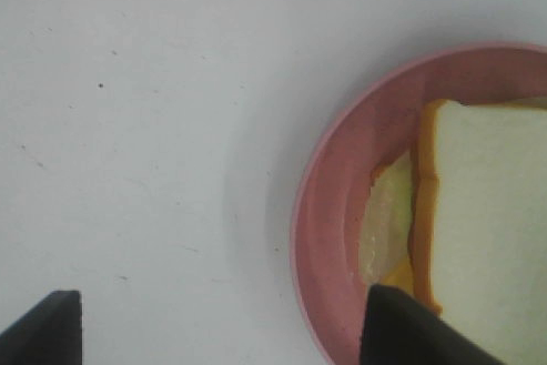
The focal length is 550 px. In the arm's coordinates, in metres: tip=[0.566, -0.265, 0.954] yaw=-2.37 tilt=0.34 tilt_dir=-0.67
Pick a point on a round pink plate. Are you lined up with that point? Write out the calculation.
Round pink plate: pixel (374, 130)
Where the gripper would land: (228, 228)
Gap right in the image ~ 0.076 m
Gap up in the image ~ 0.056 m
Image right, in the arm's axes = (cos(yaw), sin(yaw)) = (cos(-2.37), sin(-2.37)) = (-0.717, -0.697)
Image up, in the arm's axes = (-sin(yaw), cos(yaw)) = (0.697, -0.717)
Move = gap right * image right + gap up * image up = 0.076 * (-0.717, -0.697) + 0.056 * (0.697, -0.717) = (-0.015, -0.093) m
Target = tip + move = (0.566, -0.265) + (-0.015, -0.093) = (0.551, -0.358) m
Length of the move = sqrt((-0.015)**2 + (-0.093)**2) = 0.094 m
Lined up (within 0.02 m)? 0.094 >= 0.02, so no
